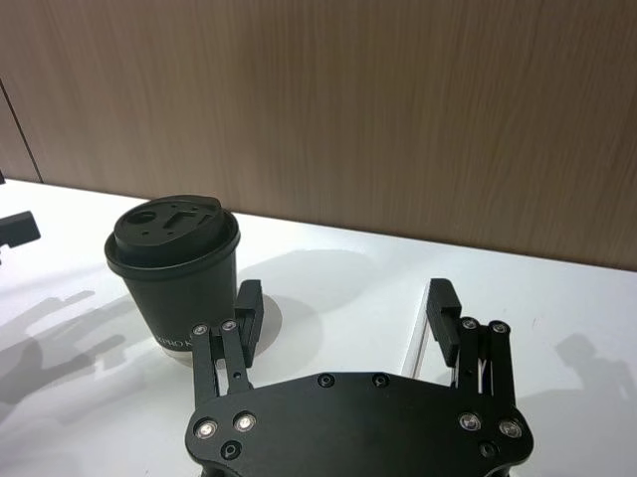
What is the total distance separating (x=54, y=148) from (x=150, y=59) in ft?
0.949

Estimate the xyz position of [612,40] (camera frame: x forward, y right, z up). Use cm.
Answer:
(29.8, 22.4, 15.2)

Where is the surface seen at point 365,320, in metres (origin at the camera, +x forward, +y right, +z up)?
(0.337, 0.039, -0.071)

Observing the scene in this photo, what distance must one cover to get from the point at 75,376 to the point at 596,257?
0.475m

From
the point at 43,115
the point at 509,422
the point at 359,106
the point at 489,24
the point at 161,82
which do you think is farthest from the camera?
the point at 43,115

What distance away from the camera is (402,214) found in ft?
1.402

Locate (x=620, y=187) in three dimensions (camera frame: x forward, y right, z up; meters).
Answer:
(0.345, 0.267, 0.045)

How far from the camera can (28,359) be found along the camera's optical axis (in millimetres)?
312

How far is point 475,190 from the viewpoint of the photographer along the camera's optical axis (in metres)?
0.389

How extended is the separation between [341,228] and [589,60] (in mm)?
276

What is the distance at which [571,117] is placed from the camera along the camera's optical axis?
0.331 meters

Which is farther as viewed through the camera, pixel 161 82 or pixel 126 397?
pixel 161 82

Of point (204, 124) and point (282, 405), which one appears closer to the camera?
point (282, 405)

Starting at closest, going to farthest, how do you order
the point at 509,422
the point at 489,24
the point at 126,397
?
the point at 509,422 → the point at 126,397 → the point at 489,24

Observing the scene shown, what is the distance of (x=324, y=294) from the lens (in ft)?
1.195

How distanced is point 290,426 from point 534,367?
26.2 cm

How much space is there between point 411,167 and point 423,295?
5.15 inches

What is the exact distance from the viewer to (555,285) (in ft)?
1.221

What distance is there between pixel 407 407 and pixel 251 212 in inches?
15.97

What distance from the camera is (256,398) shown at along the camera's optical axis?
0.381ft

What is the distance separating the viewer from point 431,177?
0.397 metres

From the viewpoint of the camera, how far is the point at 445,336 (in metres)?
0.155

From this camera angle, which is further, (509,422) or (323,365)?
(323,365)
